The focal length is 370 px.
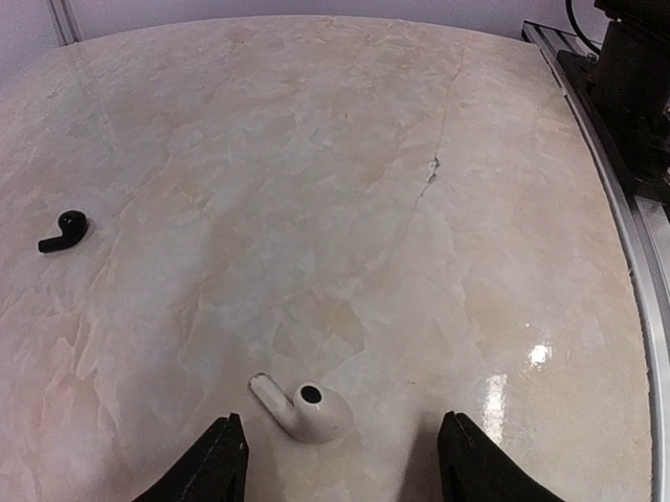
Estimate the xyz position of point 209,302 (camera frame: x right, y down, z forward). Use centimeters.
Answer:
(-4.6, 1.8, 12.8)

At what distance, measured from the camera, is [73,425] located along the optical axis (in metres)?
0.097

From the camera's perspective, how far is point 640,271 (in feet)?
0.418

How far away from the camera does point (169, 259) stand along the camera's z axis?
141 mm

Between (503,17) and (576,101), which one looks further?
(503,17)

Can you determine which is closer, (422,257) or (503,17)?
(422,257)

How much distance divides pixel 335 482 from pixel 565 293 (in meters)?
0.107

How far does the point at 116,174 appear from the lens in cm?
18.0

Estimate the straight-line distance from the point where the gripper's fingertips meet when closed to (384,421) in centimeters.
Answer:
1.4

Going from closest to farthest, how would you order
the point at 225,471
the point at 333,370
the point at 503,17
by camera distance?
the point at 225,471, the point at 333,370, the point at 503,17

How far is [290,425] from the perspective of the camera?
3.89 inches

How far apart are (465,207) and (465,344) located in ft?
0.212

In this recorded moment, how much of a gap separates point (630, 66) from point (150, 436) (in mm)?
312

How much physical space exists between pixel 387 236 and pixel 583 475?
11.3cm

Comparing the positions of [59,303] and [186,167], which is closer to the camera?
[59,303]

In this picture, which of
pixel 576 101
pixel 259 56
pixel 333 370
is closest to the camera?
pixel 333 370

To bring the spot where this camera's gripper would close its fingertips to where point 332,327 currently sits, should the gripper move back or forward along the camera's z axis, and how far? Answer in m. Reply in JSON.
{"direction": "forward", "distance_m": 0.026}

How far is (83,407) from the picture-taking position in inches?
3.98

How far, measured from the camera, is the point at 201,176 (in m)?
0.173

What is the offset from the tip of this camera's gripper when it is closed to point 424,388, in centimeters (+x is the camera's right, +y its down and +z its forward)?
(2.6, -0.9, 1.2)

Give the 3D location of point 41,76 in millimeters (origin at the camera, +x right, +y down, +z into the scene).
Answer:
(-383, -227, 334)

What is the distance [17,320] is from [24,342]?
0.050 feet

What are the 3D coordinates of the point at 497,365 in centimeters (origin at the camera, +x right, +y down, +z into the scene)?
(5.3, 3.7, 10.9)

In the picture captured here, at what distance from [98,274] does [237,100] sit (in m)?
0.140

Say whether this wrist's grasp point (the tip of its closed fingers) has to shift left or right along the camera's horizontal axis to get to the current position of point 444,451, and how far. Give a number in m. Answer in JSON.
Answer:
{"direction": "right", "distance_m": 0.029}

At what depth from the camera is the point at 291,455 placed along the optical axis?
0.095 metres

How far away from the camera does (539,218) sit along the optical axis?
0.149 m
